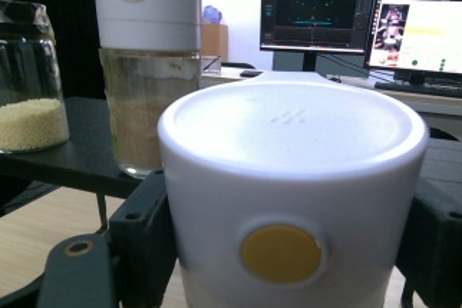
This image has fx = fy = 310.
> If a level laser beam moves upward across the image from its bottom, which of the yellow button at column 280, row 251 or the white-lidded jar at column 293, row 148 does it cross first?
the yellow button
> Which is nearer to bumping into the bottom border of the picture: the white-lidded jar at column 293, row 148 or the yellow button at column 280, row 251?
the yellow button
